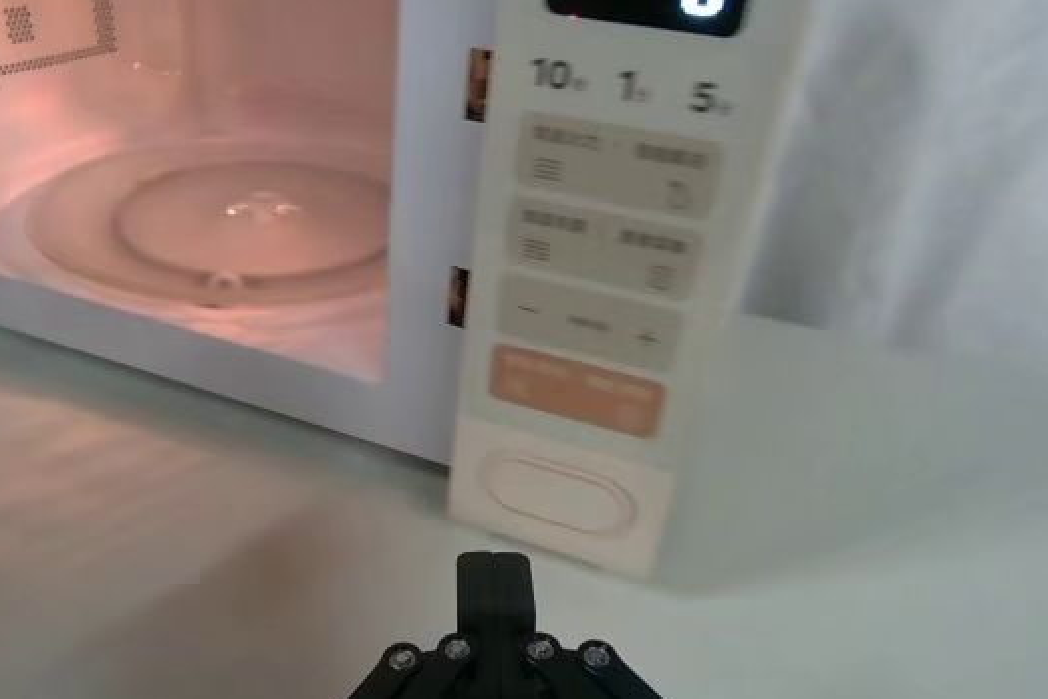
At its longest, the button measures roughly 6 cm.
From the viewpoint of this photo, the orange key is 26 cm away.
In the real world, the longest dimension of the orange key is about 6 cm.
